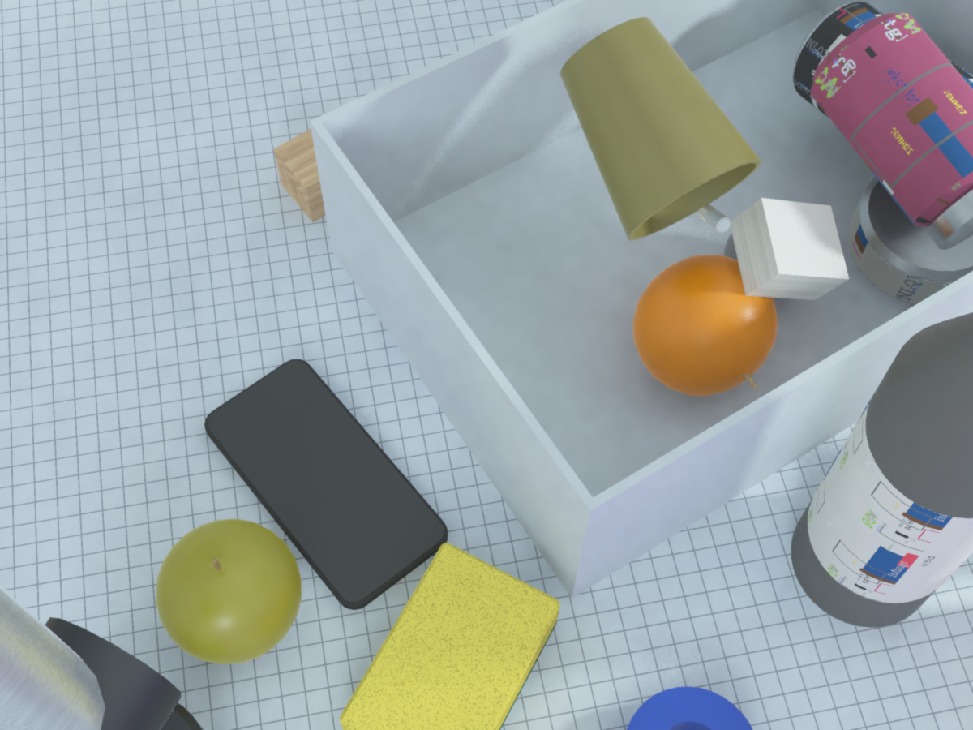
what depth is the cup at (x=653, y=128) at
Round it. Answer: 0.63 meters
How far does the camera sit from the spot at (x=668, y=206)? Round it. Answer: 0.70 meters
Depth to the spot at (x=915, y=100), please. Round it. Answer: 0.65 meters
